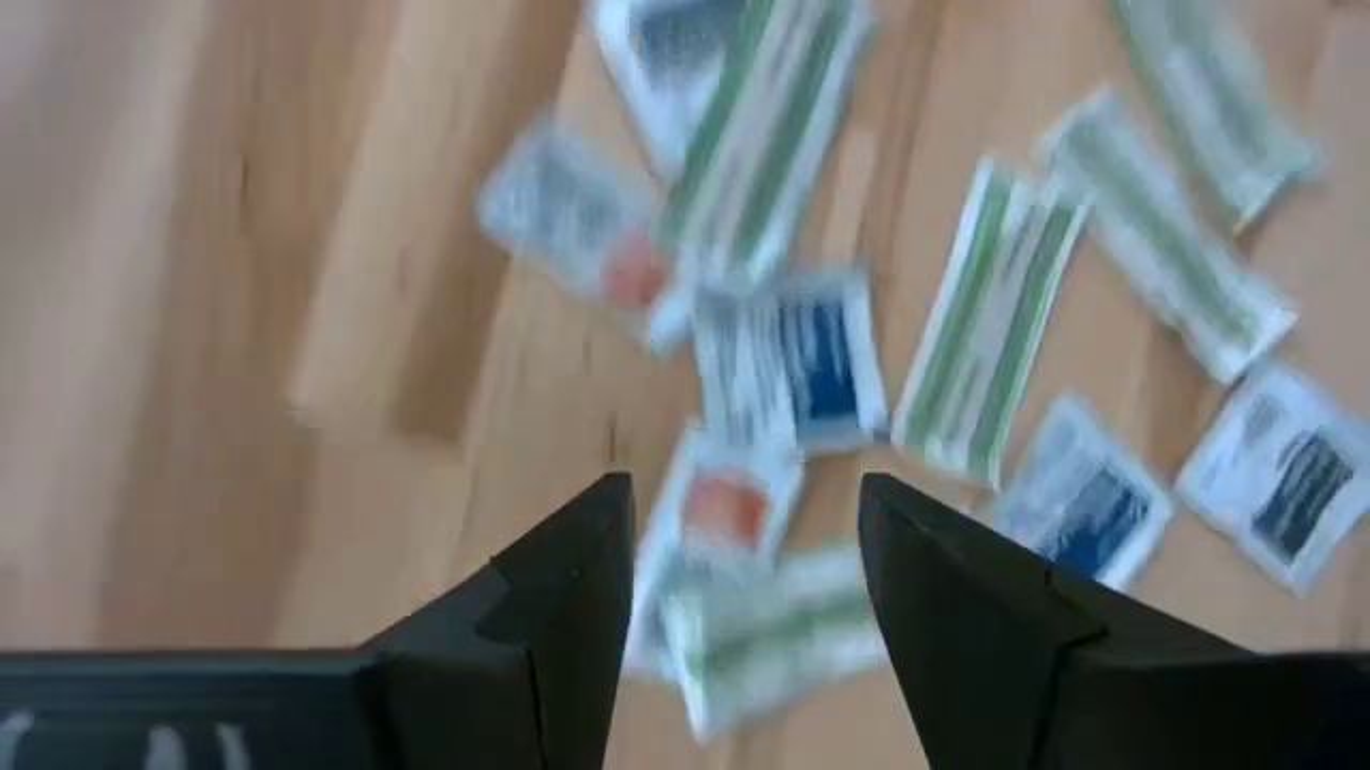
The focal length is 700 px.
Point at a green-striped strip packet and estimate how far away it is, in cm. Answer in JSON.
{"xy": [763, 137], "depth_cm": 19.6}
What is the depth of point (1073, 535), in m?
0.208
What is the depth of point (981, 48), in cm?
20.9
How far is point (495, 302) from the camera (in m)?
0.184
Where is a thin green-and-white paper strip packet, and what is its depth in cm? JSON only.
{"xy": [1210, 298], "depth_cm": 21.8}
